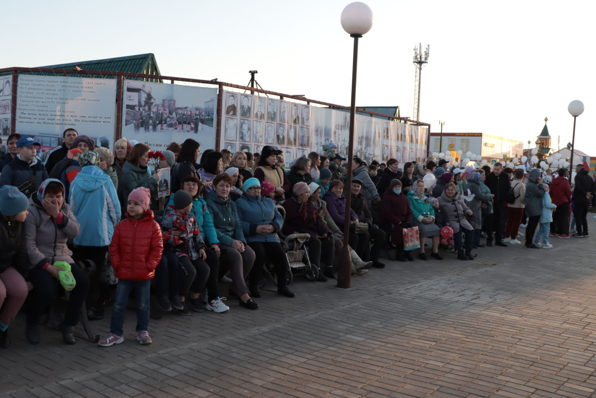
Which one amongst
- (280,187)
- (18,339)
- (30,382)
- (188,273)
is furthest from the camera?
(280,187)

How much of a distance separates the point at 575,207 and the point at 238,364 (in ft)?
53.7

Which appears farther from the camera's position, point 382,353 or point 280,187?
point 280,187

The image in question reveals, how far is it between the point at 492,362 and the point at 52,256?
4459 mm

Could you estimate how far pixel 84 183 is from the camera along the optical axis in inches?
248

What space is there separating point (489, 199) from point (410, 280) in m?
5.53

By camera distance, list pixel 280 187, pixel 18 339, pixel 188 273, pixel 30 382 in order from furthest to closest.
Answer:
pixel 280 187
pixel 188 273
pixel 18 339
pixel 30 382

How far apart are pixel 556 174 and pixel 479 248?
42.4ft

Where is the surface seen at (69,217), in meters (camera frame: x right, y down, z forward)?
(-2.35, 0.19, 5.78)

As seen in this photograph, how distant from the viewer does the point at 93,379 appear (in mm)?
4627

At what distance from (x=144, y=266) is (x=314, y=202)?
437cm

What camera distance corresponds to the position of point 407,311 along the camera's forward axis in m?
7.49

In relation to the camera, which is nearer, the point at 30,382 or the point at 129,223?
the point at 30,382

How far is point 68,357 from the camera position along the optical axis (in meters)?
5.15

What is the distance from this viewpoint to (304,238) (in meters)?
8.94

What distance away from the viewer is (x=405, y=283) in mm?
9362

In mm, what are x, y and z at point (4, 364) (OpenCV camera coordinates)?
(-2561, 1440, 4895)

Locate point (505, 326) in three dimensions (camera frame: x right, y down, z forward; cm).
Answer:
(251, 153, 689)

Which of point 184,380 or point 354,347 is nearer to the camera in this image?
point 184,380

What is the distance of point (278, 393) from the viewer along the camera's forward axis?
4.53 metres

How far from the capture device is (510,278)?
10246 mm

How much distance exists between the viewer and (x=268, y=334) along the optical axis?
20.4 feet

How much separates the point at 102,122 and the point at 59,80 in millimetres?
1378
